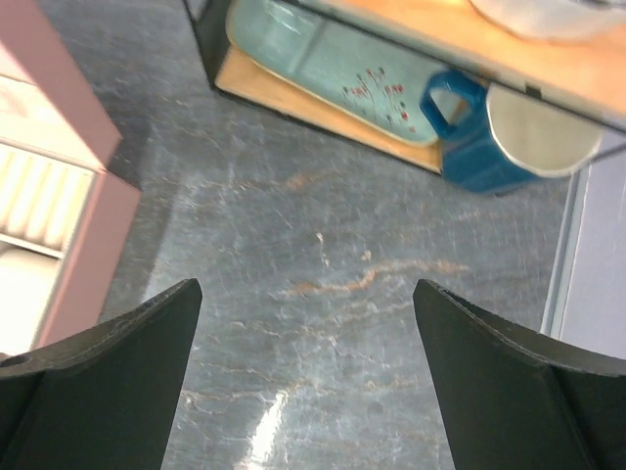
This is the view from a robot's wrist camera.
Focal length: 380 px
Would a coin placed midway between the box lid and the blue cup be on the left of the blue cup in the photo?
=> yes
Would moving the blue cup leftward in the camera view bring it horizontally closer to the box lid?
=> yes
